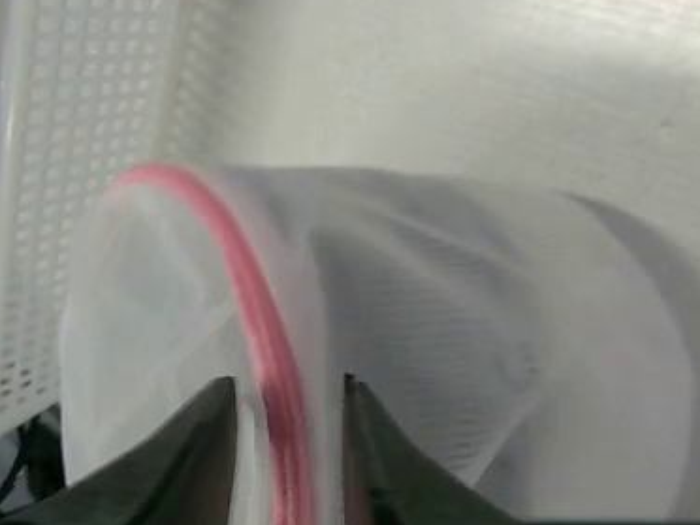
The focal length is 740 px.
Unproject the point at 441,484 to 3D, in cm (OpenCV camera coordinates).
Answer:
(1.1, 2.7, 9.0)

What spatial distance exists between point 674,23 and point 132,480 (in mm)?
216

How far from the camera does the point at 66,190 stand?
0.367 metres

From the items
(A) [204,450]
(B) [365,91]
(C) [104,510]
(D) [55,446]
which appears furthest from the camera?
(D) [55,446]

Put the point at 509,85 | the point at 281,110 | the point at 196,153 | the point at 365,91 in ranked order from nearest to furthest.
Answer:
1. the point at 509,85
2. the point at 365,91
3. the point at 281,110
4. the point at 196,153

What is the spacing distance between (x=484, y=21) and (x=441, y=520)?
0.234m

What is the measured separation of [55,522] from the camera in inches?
2.95

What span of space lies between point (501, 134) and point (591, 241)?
0.173ft

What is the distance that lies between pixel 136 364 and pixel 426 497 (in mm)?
126

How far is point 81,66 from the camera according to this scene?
338 millimetres

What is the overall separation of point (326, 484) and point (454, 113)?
18.1 centimetres

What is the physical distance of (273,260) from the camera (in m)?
0.154

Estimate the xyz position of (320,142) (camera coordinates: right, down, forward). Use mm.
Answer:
(-14, -54, 339)

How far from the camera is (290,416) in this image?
144mm

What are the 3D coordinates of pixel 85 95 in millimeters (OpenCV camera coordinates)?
(-125, -79, 348)

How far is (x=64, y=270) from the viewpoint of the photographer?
0.394 metres

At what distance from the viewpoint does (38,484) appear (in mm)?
558

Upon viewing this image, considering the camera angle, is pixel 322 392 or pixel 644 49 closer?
pixel 322 392

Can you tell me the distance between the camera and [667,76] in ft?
0.777

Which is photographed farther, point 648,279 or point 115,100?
point 115,100

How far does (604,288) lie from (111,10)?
0.248m

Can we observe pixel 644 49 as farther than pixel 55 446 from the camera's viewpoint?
No

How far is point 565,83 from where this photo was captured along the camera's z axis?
0.259 meters
